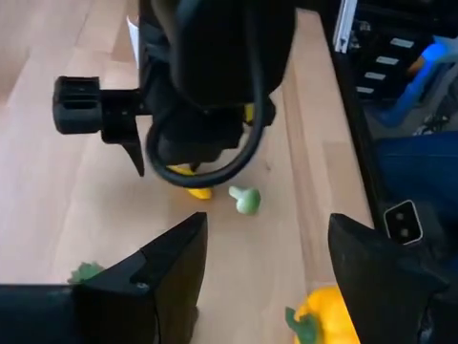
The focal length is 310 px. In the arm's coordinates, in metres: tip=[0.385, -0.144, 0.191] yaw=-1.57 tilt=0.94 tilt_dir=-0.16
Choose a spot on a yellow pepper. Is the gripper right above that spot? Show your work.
Yellow pepper: pixel (321, 325)
Where the gripper would land: (194, 316)
Error right in the image ≈ 0.093 m
Error up in the image ≈ -0.011 m
Image right, in the arm's axes = (cos(yaw), sin(yaw)) = (cos(-1.57), sin(-1.57)) = (0.001, -1.000)
Image up, in the arm's axes = (-sin(yaw), cos(yaw)) = (1.000, 0.001)
Move = error right * image right + error up * image up = 0.093 * (0.001, -1.000) + (-0.011) * (1.000, 0.001) = (-0.011, -0.093) m
New position = tip + move = (0.385, -0.144) + (-0.011, -0.093) = (0.374, -0.237) m
Length of the move = sqrt((-0.011)^2 + (-0.093)^2) = 0.094 m
Lined up (within 0.02 m)? 0.094 >= 0.02, so no
